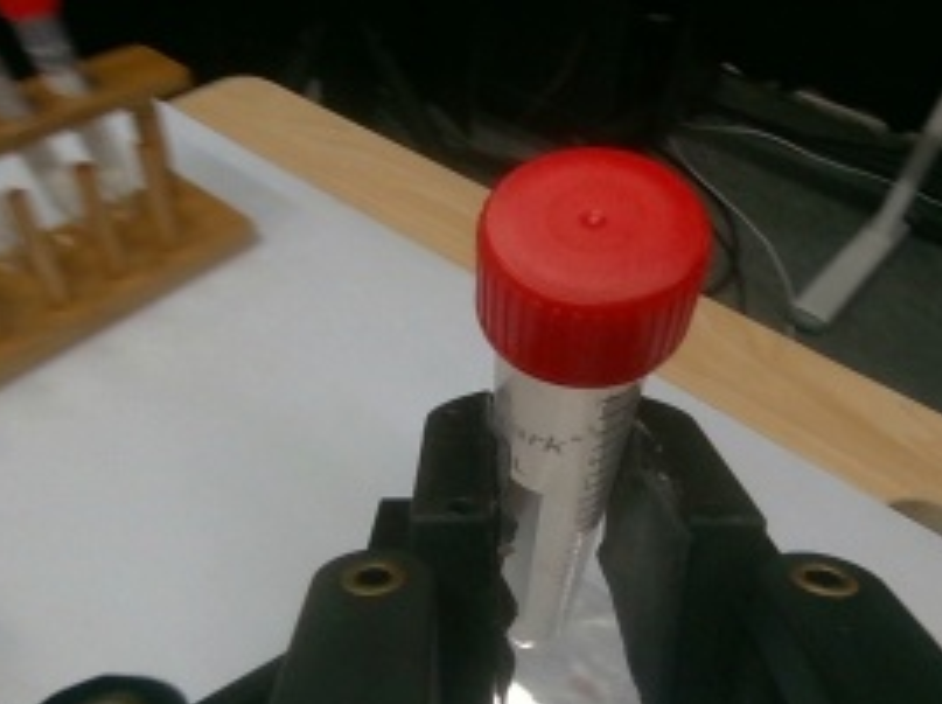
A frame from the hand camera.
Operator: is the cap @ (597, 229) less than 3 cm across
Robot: Yes
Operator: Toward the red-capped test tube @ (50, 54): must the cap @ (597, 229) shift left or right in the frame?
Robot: left
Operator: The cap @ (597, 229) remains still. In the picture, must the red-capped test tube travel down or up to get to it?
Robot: down
